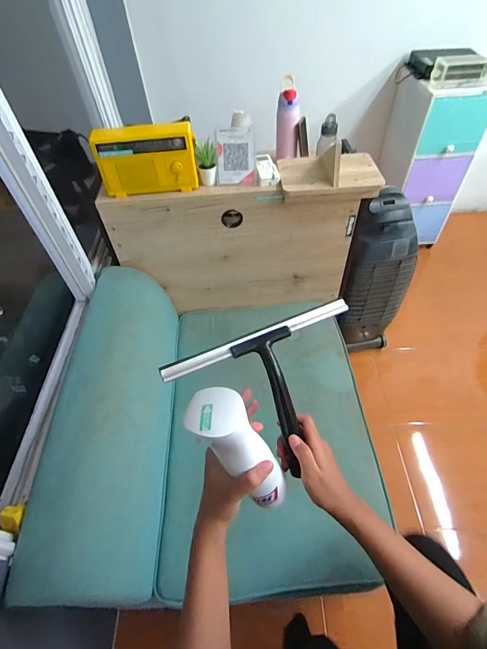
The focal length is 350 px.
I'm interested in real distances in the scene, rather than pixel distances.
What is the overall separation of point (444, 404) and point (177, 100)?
7.776 ft

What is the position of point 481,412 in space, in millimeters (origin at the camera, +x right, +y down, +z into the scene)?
(1170, 432, 1733)

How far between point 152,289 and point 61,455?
66.0 cm

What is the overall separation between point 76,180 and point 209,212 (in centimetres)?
67.6

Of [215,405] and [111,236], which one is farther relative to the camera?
[111,236]

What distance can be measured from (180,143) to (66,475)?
901 millimetres

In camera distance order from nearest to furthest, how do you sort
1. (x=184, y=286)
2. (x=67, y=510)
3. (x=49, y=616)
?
(x=67, y=510) < (x=49, y=616) < (x=184, y=286)

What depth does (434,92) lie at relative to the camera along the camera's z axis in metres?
1.747

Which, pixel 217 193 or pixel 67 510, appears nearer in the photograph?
pixel 67 510

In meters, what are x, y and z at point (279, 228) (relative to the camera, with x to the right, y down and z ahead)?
(0.122, -0.328, 1.197)

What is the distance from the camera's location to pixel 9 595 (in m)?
0.680

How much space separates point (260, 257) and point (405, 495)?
113.8 cm

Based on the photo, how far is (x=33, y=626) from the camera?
2.611ft

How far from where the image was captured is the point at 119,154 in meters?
0.990

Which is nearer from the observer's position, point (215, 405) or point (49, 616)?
point (215, 405)

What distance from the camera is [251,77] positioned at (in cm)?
222.3

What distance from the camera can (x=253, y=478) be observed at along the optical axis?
358mm

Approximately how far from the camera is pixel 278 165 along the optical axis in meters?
1.143

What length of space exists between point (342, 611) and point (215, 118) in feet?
8.754

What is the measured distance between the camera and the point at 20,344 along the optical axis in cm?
161.4

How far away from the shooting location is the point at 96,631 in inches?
42.93

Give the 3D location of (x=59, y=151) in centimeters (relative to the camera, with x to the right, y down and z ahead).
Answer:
(-72.4, -68.3, 138.9)

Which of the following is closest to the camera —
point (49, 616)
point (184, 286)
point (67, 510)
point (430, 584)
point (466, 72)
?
point (430, 584)
